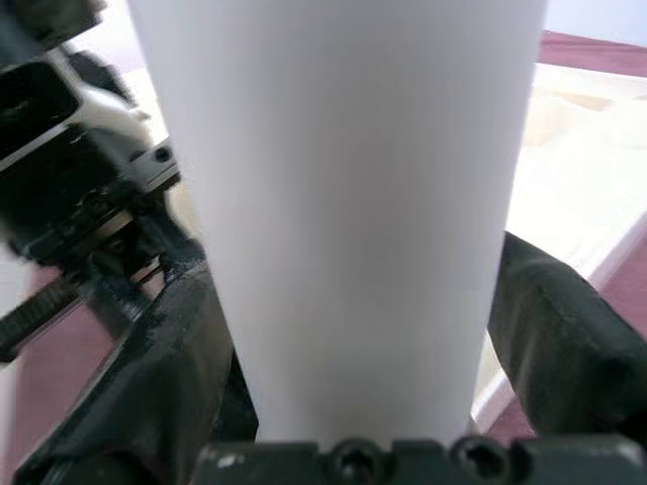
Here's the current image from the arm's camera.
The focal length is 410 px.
distance camera the surface at <509, 293>
Roughly is fine. Approx. 7 cm
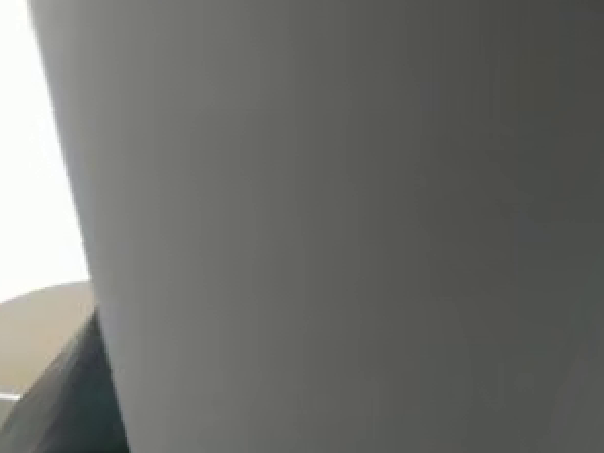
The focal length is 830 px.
distance camera the surface at <430, 265>
Roughly is fine. Approx. 5 cm
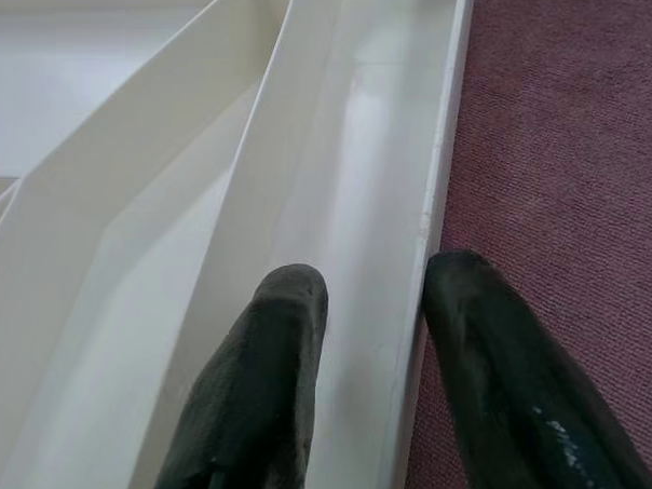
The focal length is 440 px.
distance camera the surface at <166, 109>
Roughly is fine. Approx. 18 cm
